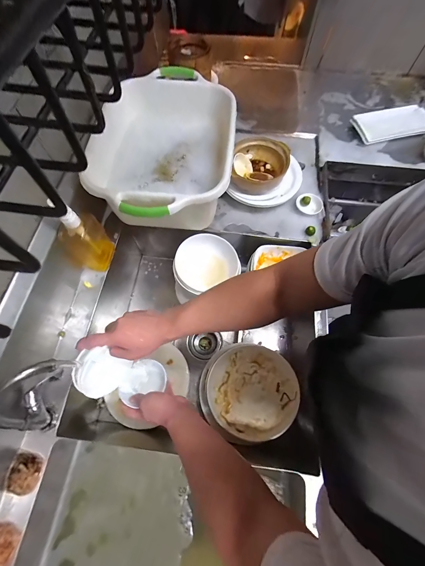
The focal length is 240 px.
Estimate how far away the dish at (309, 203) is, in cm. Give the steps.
Opposite edges: (295, 204), (323, 204)
True size: about 8.1 cm
Size in the image = 323 - 295 = 28 px
Depth = focal length * true size / size in the image = 240 * 8.1 / 28 = 69.4 cm
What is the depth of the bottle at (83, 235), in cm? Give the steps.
Opposite edges: (58, 229), (114, 251)
True size: about 14.1 cm
Size in the image = sqrt((114 - 58)^2 + (251 - 229)^2) = 60 px
Depth = focal length * true size / size in the image = 240 * 14.1 / 60 = 56.4 cm
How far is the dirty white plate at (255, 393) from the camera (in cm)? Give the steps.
Opposite edges: (198, 393), (300, 393)
True size: about 26.5 cm
Size in the image = 300 - 198 = 102 px
Depth = focal length * true size / size in the image = 240 * 26.5 / 102 = 62.4 cm
